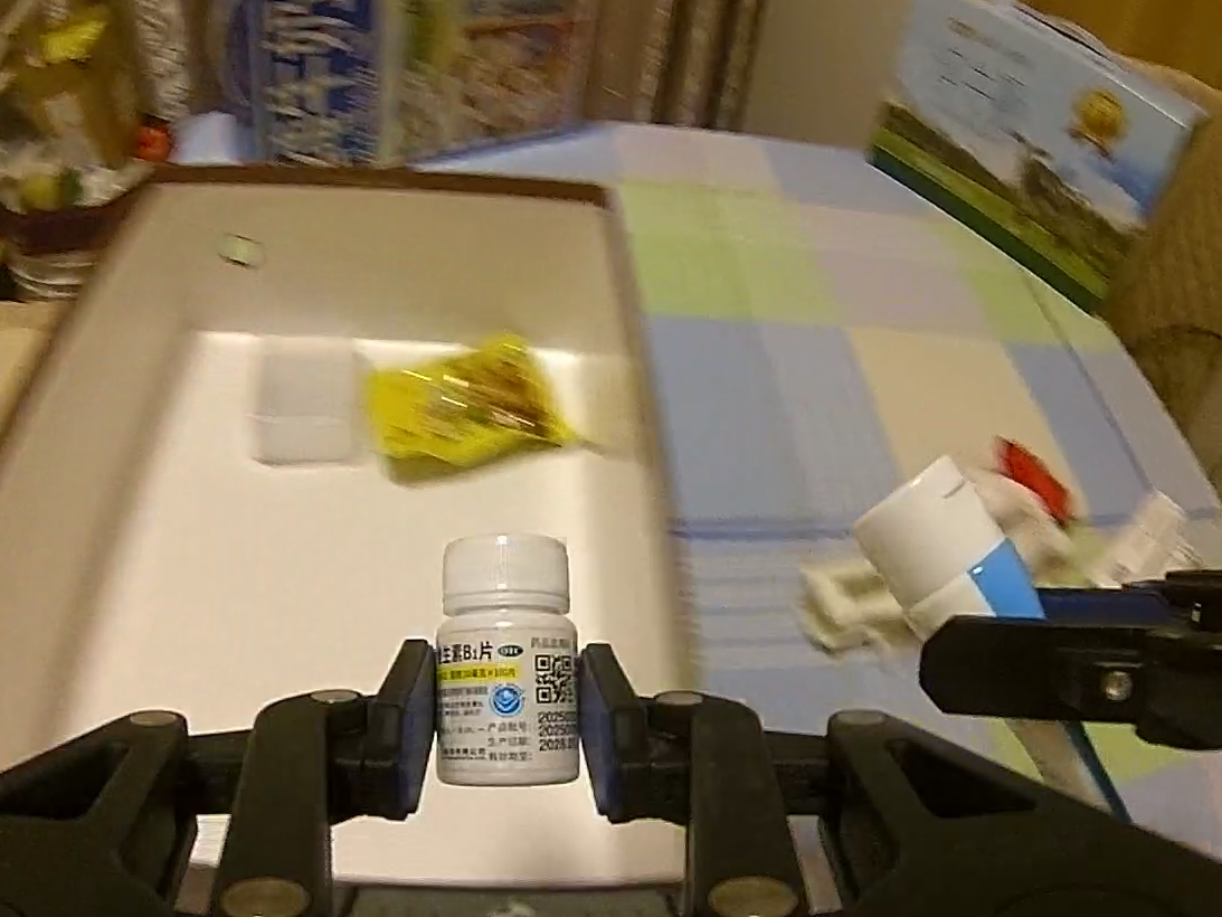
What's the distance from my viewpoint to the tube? 0.126m
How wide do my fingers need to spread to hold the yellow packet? 0.097m
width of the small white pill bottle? 0.023m
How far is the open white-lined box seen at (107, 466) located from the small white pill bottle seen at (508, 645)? 0.308m
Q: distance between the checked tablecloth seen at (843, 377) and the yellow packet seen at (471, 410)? 0.246m
